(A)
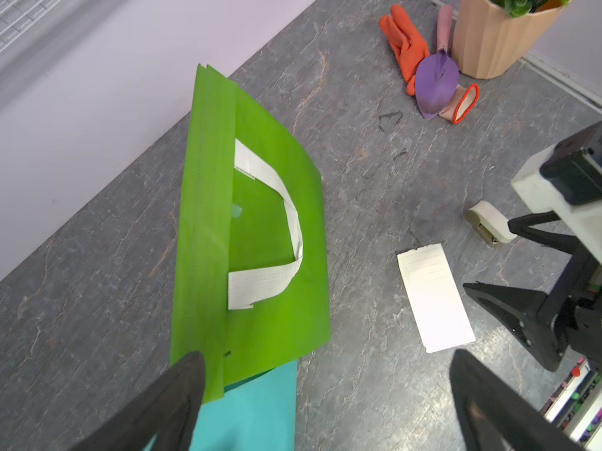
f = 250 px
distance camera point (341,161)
42.9 cm
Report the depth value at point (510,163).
37.5 cm
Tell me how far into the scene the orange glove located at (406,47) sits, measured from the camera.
41.6 cm
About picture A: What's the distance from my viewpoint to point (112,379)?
41.7 cm
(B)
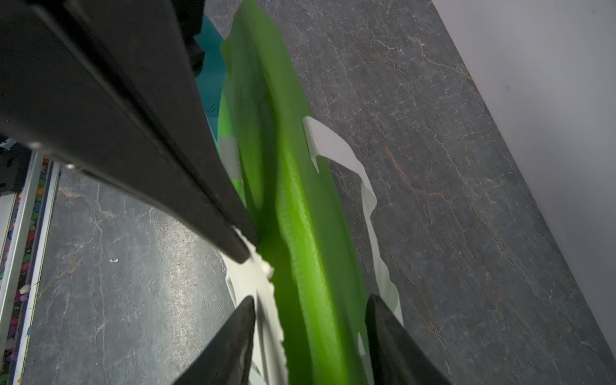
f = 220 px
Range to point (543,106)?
29.5 cm
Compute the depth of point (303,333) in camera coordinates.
8.1 cm
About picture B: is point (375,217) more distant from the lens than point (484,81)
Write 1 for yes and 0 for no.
0
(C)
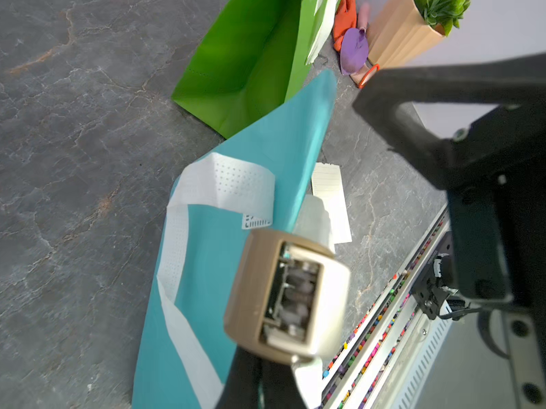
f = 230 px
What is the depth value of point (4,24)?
23.4 cm
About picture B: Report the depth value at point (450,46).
41.2 cm
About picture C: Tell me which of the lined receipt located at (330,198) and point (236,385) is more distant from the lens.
The lined receipt located at (330,198)
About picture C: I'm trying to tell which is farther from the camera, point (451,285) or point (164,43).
Point (451,285)
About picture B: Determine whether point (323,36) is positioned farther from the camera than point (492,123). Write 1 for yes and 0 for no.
1
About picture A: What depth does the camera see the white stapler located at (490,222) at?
33.0 cm
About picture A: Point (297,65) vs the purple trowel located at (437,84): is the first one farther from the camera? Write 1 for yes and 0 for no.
1
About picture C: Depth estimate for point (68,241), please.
22.8 cm
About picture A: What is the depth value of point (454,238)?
36.7 cm
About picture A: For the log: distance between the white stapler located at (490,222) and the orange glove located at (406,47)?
30.5 cm
